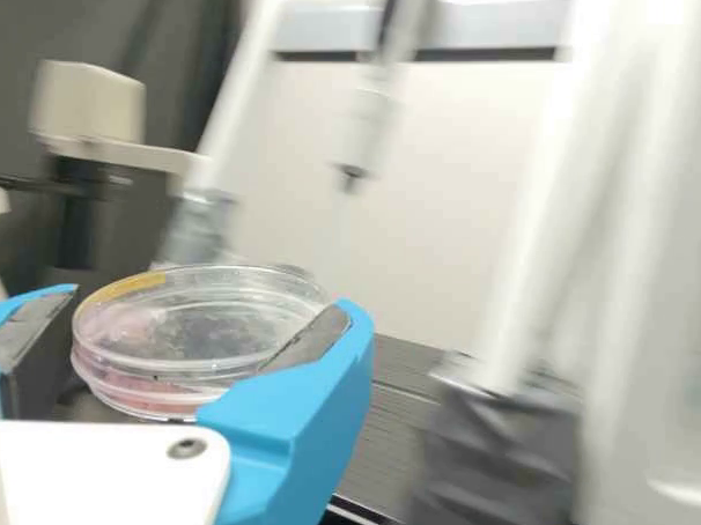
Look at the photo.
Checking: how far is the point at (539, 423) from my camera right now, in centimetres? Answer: 29.9
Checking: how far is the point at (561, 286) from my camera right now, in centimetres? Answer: 32.2
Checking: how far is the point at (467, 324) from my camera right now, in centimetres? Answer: 102.3
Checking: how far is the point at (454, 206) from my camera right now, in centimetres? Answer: 102.4
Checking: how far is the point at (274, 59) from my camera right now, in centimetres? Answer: 46.4
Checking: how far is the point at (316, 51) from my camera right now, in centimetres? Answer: 44.5
